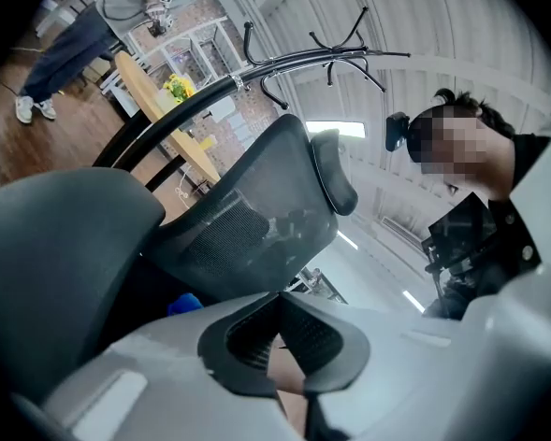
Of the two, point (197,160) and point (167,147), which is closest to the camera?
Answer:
It's point (197,160).
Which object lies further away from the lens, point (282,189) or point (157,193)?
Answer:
That would be point (157,193).
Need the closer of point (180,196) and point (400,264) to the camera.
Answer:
I'd say point (180,196).
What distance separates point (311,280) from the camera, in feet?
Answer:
It's about 8.9 feet away.
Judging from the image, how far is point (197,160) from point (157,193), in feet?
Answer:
The distance is about 3.8 feet.
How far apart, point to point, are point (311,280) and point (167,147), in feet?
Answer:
Estimated: 11.7 feet.
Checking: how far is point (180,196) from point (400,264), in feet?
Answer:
About 12.6 feet.
